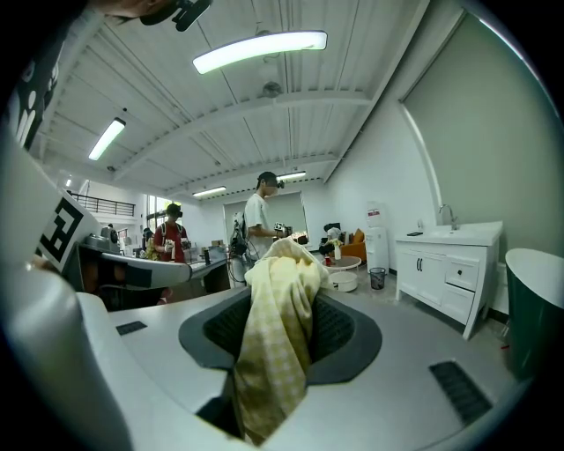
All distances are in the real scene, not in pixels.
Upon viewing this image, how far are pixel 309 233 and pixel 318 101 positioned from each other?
397.9 centimetres

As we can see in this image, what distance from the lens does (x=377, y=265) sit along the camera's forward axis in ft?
6.103

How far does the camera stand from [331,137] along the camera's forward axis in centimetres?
246.6

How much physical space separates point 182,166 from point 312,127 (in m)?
2.992

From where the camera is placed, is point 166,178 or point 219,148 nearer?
point 219,148

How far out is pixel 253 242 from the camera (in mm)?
1139

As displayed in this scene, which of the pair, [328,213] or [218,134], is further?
[328,213]

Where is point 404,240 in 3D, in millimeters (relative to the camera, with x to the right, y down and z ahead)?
(1218, 169, 1064)

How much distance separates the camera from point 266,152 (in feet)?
9.245

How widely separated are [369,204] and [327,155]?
182.8 centimetres

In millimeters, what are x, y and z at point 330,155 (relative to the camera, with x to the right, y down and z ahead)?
(1208, -1743, 3106)

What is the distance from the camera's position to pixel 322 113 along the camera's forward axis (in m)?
1.783

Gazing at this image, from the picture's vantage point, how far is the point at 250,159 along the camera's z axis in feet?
9.808

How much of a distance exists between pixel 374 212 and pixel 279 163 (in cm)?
244.4

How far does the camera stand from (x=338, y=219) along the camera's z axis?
407.0 cm

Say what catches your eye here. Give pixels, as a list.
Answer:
- cloth (277, 326)

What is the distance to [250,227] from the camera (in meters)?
1.105

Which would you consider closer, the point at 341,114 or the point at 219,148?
the point at 341,114
